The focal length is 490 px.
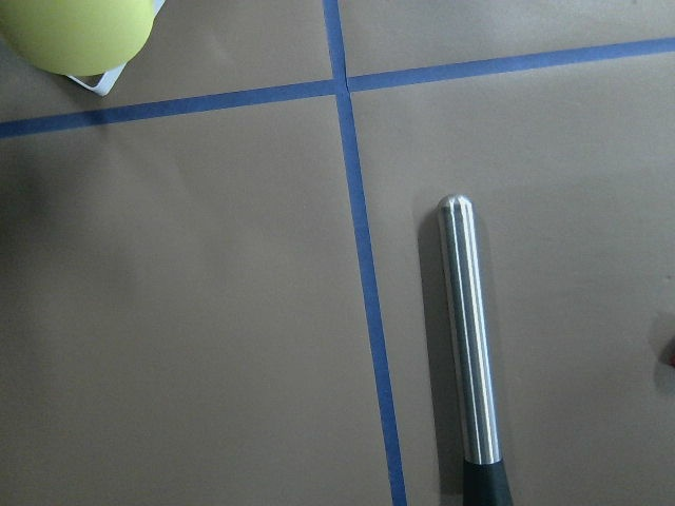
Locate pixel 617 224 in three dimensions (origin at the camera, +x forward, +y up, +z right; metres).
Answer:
(0.335, 0.022, 0.191)

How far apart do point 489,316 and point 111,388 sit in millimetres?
256

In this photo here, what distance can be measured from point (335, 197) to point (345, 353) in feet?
0.343

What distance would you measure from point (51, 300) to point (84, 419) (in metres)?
0.081

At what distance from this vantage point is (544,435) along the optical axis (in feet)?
1.110

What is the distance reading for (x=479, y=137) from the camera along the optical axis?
1.077ft

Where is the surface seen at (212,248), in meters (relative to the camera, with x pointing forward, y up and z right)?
(0.322, 0.005, -0.082)

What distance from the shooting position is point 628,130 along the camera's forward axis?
1.093 feet

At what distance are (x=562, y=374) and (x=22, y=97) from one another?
0.401m

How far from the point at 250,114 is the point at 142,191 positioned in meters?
0.086

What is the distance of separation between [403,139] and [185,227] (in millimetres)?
155

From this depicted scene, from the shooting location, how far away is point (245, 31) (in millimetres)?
318

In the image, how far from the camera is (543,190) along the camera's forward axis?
0.332 meters

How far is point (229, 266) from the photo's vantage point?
1.059 ft

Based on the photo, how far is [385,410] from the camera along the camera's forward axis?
33.2 centimetres

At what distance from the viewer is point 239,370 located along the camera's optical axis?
32.6 centimetres

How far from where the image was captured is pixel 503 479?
318mm

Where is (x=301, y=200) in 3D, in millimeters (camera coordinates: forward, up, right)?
(324, 36, -24)
